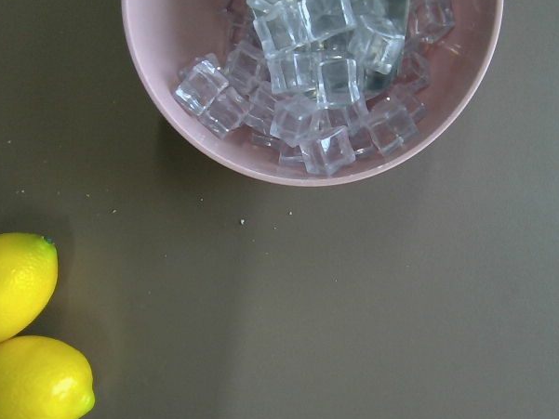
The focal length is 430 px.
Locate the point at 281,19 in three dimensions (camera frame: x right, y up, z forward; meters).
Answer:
(0.001, 0.104, 0.235)

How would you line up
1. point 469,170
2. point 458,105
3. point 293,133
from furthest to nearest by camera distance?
1. point 469,170
2. point 293,133
3. point 458,105

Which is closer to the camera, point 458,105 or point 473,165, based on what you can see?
point 458,105

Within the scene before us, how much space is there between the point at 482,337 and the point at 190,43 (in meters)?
0.300

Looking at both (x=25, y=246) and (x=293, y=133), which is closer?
(x=293, y=133)

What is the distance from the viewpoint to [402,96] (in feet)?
0.857

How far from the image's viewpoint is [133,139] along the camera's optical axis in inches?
13.02

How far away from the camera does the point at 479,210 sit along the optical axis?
1.046 ft

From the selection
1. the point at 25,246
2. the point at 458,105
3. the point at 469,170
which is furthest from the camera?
the point at 469,170

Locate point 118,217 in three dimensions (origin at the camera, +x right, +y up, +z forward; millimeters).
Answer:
(-124, -6, 334)

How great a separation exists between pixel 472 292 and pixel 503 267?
0.029 meters

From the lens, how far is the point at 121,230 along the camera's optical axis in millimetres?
334

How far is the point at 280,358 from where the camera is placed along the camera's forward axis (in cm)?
33.2

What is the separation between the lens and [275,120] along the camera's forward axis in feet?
0.824

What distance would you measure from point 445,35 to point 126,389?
343mm

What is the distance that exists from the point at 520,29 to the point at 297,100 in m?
0.193

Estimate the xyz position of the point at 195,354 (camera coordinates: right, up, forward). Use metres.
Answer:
(-0.065, -0.113, 0.335)

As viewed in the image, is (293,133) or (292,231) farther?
(292,231)

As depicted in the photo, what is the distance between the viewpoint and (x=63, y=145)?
0.333 metres

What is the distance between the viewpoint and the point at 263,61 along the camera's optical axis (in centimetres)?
26.4

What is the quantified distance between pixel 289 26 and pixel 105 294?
0.240 metres

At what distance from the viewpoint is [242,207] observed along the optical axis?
1.077 feet

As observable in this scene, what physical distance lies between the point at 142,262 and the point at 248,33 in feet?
0.608
